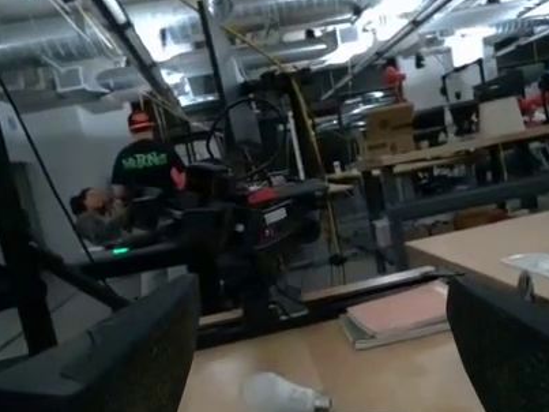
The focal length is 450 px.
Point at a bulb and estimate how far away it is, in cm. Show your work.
Pixel: (281, 400)
Opposite edges: (246, 401), (317, 391)
Apparent size = √((317 − 246)² + (401 − 391)²) = 72 px
Actual size ≈ 7.6 cm
Distance = focal length × actual size ÷ apparent size = 450 × 7.6 ÷ 72 = 47.5 cm
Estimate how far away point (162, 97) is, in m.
5.37
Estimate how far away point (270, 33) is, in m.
5.23
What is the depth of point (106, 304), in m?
0.74
